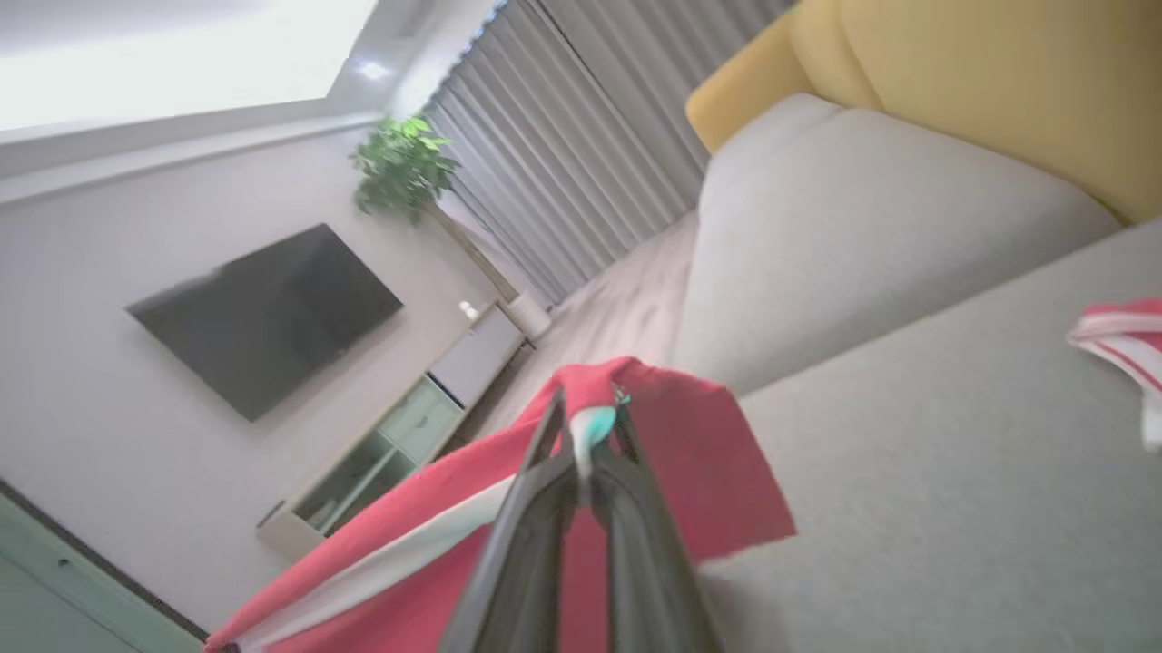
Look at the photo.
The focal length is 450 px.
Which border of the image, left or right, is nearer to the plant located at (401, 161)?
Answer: Left
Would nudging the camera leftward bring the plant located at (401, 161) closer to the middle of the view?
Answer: Yes
